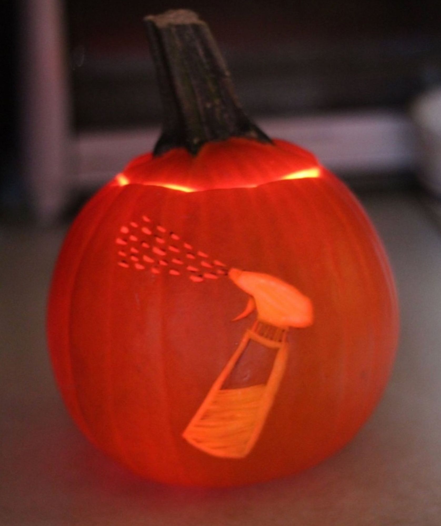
How far does the camera sit from the pumpkin stem? A rough figure will do.

66 centimeters

Please give distance of the pumpkin near column 199, row 287 from the pumpkin stem near column 193, row 85. A rough figure will do.

14 centimeters

Report the depth value at the pumpkin near column 199, row 287. A rough figure will do.

61 centimeters

So how far away from us is pixel column 192, row 313 in this picture? A rough figure will do.

60 centimeters

